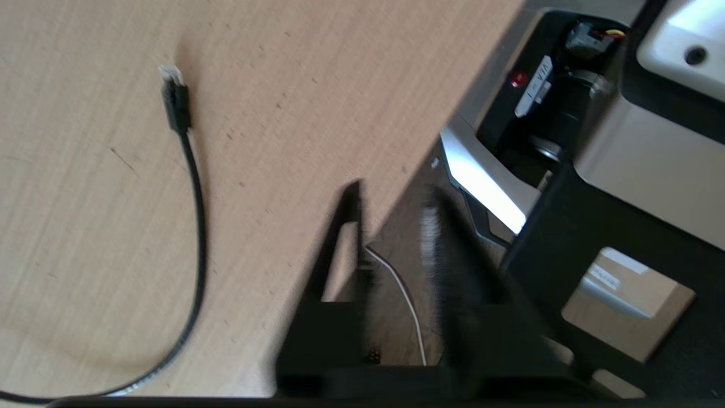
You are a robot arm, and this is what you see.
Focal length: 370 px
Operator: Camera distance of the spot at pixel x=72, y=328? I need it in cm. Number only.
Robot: 32.6
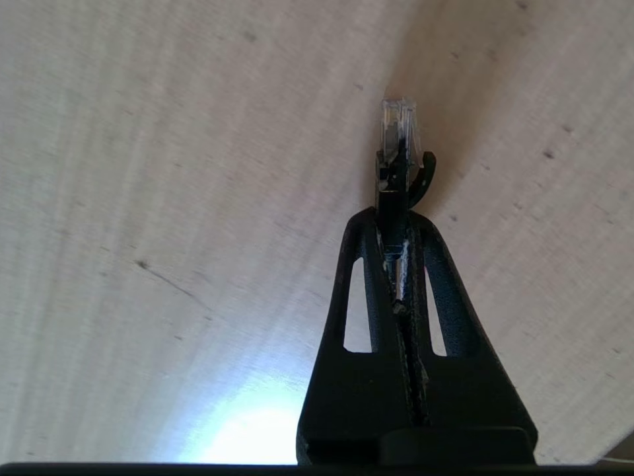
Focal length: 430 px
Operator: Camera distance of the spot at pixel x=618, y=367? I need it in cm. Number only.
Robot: 15.8
